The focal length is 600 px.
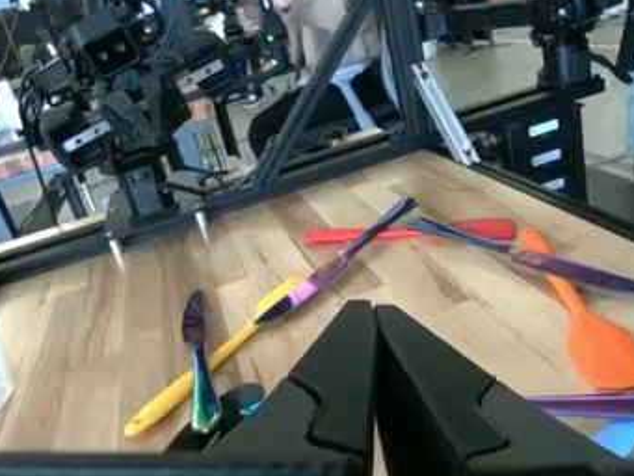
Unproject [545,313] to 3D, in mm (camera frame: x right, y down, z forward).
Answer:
(148, 49, 387)

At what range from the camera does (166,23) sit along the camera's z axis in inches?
22.81

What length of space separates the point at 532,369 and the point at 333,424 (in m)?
0.310

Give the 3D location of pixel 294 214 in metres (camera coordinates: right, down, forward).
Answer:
(-0.023, -0.024, 0.631)

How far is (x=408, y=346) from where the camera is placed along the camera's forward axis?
0.284 feet

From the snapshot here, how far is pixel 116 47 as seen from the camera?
0.554 metres

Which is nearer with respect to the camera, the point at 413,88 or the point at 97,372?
the point at 97,372

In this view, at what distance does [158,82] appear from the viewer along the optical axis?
56.8 cm

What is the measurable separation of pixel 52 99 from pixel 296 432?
1.951 feet

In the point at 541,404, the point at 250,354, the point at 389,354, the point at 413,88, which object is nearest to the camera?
the point at 389,354

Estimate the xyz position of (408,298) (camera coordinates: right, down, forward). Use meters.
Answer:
(0.066, 0.044, 0.440)

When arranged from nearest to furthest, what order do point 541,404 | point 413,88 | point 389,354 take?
point 389,354, point 541,404, point 413,88

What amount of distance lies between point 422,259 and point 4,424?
0.329m

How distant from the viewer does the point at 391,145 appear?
29.07 inches

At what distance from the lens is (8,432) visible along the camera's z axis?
410 millimetres

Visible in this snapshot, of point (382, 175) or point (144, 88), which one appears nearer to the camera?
point (144, 88)

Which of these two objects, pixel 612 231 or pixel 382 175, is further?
pixel 382 175

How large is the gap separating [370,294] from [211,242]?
22.2 cm

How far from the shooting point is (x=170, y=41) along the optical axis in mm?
576

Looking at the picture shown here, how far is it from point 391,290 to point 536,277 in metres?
0.105

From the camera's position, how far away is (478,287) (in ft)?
1.415

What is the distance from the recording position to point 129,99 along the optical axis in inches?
22.03

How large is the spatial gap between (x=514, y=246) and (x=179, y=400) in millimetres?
269
